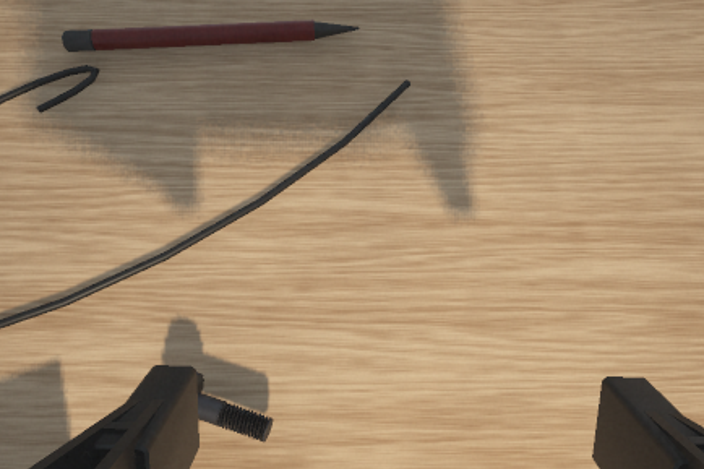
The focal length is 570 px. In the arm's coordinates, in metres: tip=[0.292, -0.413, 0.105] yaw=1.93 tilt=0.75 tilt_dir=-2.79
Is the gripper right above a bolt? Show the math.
Bolt: at (231, 416)
Going straight down, the gripper lands at: (379, 460)
Error right in the picture ~ -0.047 m
Error up in the picture ~ 0.010 m
Picture right, in the arm's axes = (cos(yaw), sin(yaw)) = (cos(1.93), sin(1.93)) = (-0.352, 0.936)
Picture up, in the arm's axes = (-sin(yaw), cos(yaw)) = (-0.936, -0.352)
Move = error right * picture right + error up * picture up = -0.047 * (-0.352, 0.936) + 0.010 * (-0.936, -0.352) = (0.007, -0.048) m
Target = tip + move = (0.292, -0.413) + (0.007, -0.048) = (0.299, -0.461) m
Distance to move = sqrt(0.007**2 + (-0.048)**2) = 0.049 m
Lined up (within 0.02 m)? 0.049 >= 0.02, so no
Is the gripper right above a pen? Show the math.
Pen: at (200, 34)
Going straight down, the gripper lands at: (379, 460)
Error right in the picture ~ -0.085 m
Error up in the picture ~ 0.187 m
Picture right, in the arm's axes = (cos(yaw), sin(yaw)) = (cos(1.93), sin(1.93)) = (-0.352, 0.936)
Picture up, in the arm's axes = (-sin(yaw), cos(yaw)) = (-0.936, -0.352)
Move = error right * picture right + error up * picture up = -0.085 * (-0.352, 0.936) + 0.187 * (-0.936, -0.352) = (-0.145, -0.145) m
Target = tip + move = (0.292, -0.413) + (-0.145, -0.145) = (0.147, -0.558) m
Distance to move = sqrt((-0.145)**2 + (-0.145)**2) = 0.205 m
Lined up (within 0.02 m)? 0.205 >= 0.02, so no
